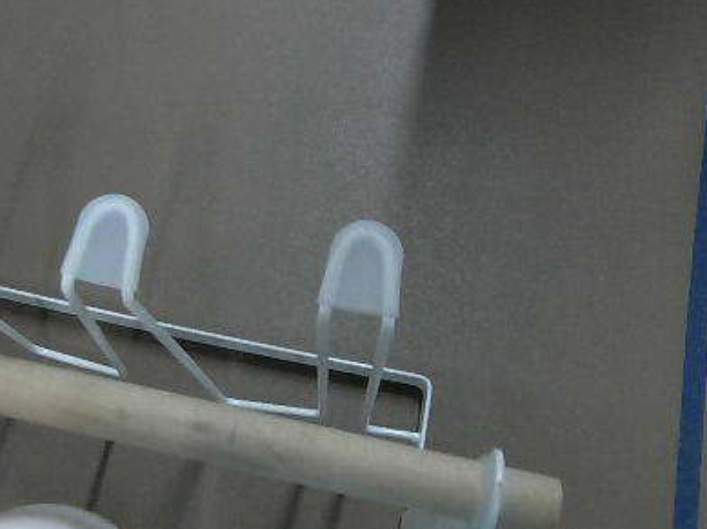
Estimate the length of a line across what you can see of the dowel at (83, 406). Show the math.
Actual span ~ 1.3 cm
Edge pixels: (77, 433), (91, 374)
Span in pixels = sqrt((91 - 77)**2 + (433 - 374)**2) = 61 px
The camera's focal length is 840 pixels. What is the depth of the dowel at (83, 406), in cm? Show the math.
Depth = focal length * actual span / span in pixels = 840 * 1.3 / 61 = 17.9 cm
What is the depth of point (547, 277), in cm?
38.5
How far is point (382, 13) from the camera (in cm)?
43.4
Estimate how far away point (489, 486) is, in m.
0.177
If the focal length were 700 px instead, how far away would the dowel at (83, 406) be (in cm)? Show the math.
Depth = focal length * actual span / span in pixels = 700 * 1.3 / 61 = 14.9 cm
